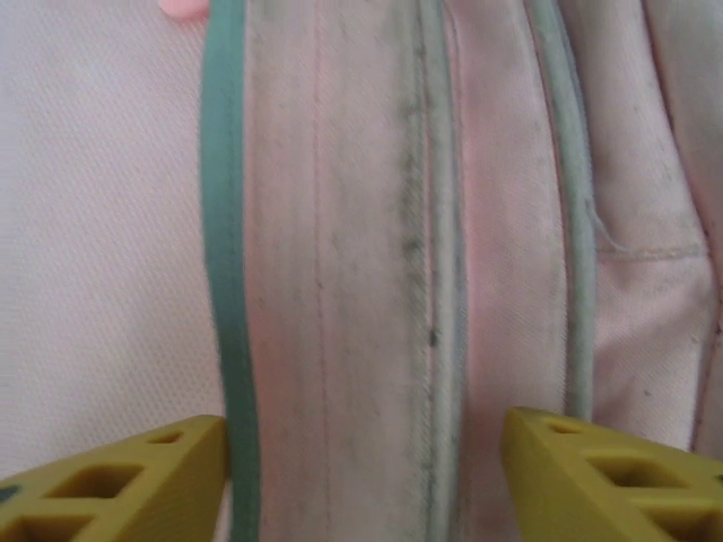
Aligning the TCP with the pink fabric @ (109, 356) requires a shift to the left.
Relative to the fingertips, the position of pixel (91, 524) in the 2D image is lower.
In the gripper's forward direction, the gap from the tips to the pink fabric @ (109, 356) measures 1.7 cm.
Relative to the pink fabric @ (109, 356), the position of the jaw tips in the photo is lower.
